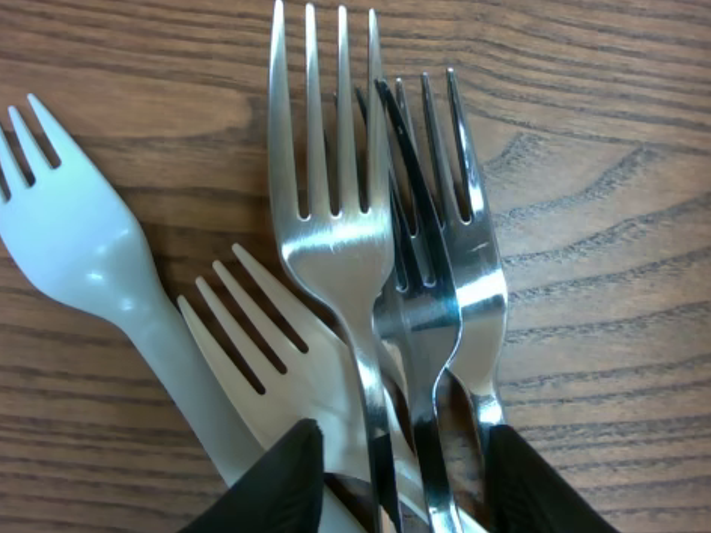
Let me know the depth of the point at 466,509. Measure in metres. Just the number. 0.118
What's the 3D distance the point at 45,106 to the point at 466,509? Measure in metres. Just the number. 0.142
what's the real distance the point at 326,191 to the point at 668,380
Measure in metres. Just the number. 0.097
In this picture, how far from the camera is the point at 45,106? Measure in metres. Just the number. 0.126
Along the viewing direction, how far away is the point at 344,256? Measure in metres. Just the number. 0.107
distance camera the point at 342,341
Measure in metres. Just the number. 0.116
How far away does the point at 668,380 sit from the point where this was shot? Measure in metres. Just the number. 0.116
